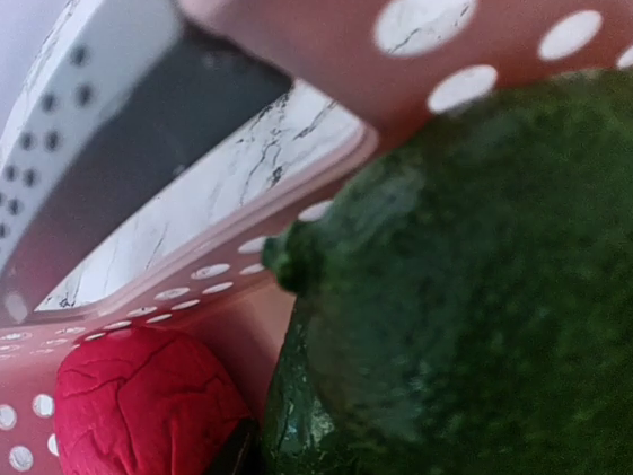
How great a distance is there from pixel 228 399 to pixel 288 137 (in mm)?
78

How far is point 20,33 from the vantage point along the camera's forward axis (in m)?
0.220

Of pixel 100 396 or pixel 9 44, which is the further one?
pixel 9 44

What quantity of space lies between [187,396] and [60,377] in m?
0.042

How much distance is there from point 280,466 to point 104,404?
47mm

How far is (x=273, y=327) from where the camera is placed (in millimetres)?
116

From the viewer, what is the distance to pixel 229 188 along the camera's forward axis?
127mm

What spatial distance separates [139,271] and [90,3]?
174mm

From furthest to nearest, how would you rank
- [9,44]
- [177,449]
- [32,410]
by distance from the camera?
[9,44]
[32,410]
[177,449]

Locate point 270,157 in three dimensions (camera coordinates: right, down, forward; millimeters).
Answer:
(-14, -25, 119)

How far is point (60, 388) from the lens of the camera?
8.8 centimetres

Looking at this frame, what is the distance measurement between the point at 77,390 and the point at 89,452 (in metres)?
0.018

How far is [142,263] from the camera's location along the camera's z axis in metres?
0.152

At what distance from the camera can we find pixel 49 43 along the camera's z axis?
213 millimetres

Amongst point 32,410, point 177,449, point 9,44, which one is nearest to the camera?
point 177,449

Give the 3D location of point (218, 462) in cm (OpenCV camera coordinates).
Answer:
(-2.1, 4.7, 7.1)

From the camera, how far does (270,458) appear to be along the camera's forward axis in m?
0.068

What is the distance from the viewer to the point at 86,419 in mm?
78

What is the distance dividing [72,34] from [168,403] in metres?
0.234

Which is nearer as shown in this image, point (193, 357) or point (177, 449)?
point (177, 449)

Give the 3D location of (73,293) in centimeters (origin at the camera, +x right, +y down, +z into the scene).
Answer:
(-13.5, 3.1, 18.6)

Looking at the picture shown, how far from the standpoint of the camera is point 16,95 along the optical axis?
254 millimetres
